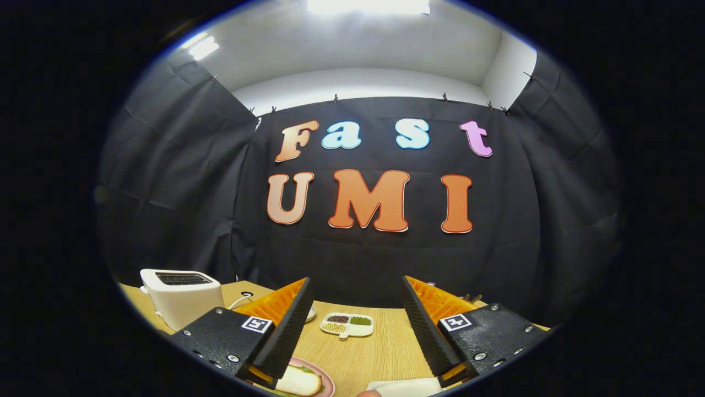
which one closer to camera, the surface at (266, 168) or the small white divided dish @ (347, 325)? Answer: the small white divided dish @ (347, 325)
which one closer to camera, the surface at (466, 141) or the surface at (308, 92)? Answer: the surface at (466, 141)
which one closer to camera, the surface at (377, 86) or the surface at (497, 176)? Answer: the surface at (497, 176)
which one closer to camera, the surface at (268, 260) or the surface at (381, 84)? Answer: the surface at (268, 260)
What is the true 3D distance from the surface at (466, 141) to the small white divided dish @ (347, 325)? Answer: 109.4 centimeters
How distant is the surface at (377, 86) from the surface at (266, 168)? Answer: 117.9 centimeters
